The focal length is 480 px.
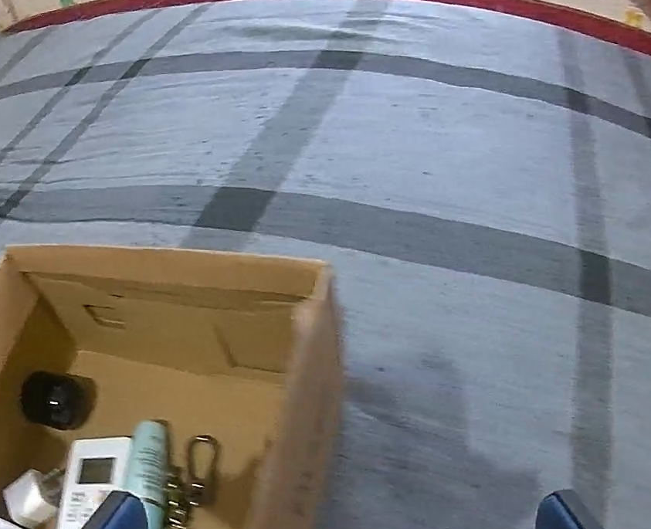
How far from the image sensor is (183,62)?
0.634 meters

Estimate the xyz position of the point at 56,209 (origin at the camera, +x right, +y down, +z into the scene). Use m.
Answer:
(-0.289, -0.072, 0.457)

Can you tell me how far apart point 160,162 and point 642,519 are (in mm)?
527

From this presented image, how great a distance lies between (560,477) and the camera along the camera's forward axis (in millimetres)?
241

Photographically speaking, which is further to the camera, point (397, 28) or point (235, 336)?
point (397, 28)

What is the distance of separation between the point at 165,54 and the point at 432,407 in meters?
0.649

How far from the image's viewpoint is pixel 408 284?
347 mm

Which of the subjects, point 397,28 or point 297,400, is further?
point 397,28

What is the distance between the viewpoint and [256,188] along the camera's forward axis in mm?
431

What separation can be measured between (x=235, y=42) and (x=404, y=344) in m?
0.554

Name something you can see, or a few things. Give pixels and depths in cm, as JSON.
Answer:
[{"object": "grey plaid bedspread", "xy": [507, 208], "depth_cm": 39.7}, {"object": "cardboard box", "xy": [275, 517], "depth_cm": 15.2}]

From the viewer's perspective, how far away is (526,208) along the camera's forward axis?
1.298ft

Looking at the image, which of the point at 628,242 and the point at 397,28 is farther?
the point at 397,28

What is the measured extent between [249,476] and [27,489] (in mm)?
150

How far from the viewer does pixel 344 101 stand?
523 millimetres

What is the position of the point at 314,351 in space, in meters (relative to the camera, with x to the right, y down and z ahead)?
(-0.004, 0.035, 0.190)

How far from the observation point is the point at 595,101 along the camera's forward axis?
1.711 ft

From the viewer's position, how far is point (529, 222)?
1.260 ft
